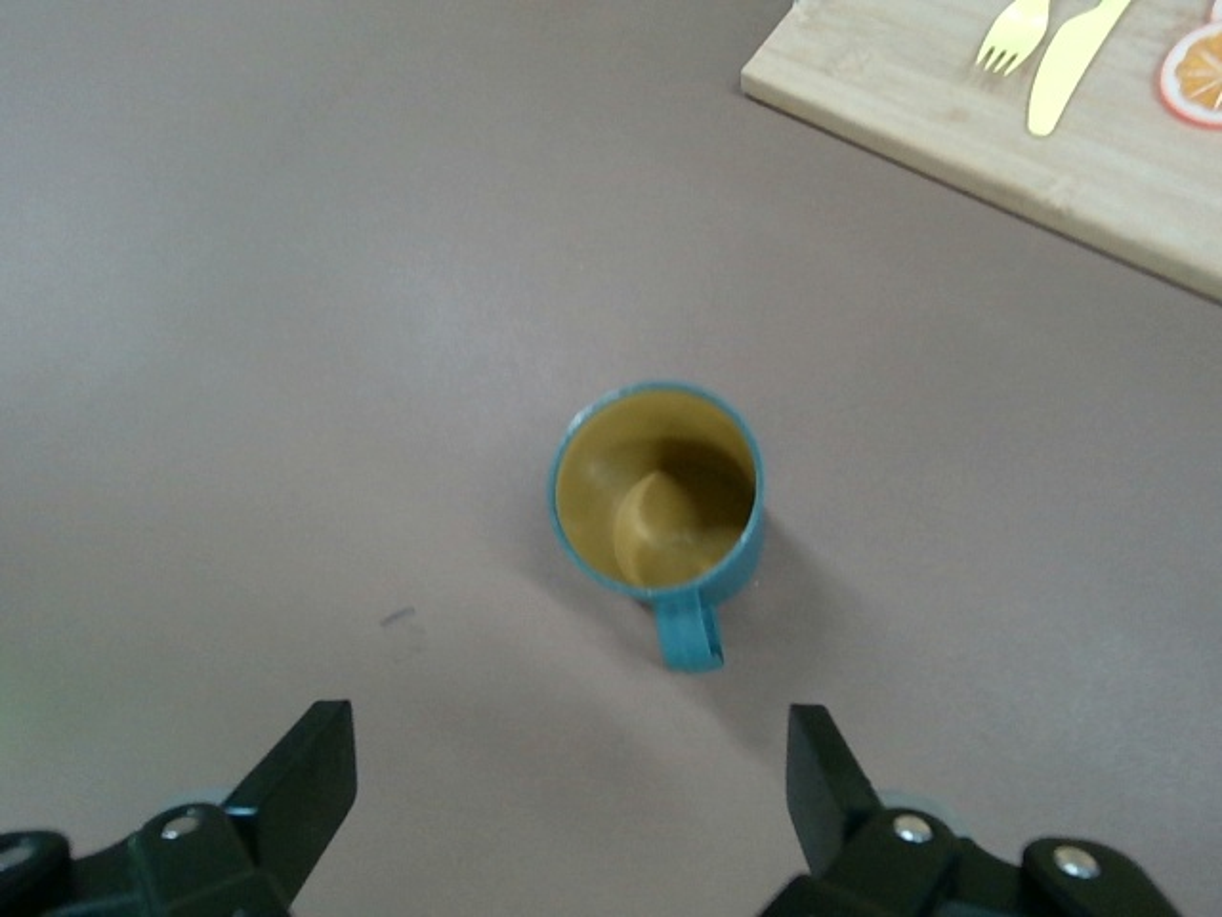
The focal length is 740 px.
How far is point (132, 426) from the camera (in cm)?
46.7
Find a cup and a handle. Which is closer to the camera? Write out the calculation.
Cup: pixel (655, 491), depth ≈ 37.6 cm
Handle: pixel (690, 635), depth ≈ 27.1 cm
Compare the depths: 27.1 < 37.6
Answer: handle
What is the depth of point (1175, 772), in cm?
29.6
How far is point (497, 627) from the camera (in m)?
0.38
